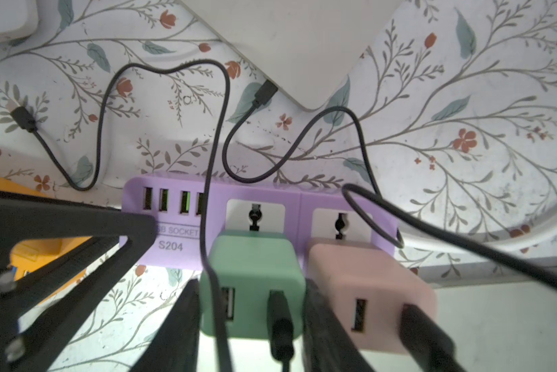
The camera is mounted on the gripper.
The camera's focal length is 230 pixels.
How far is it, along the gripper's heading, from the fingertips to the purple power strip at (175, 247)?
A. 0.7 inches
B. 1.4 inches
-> B. 1.4 inches
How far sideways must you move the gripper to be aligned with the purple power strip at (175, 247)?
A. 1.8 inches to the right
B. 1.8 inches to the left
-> B. 1.8 inches to the left
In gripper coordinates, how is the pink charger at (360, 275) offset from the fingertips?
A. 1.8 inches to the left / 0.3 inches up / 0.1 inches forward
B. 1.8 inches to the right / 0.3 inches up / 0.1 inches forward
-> B. 1.8 inches to the right / 0.3 inches up / 0.1 inches forward
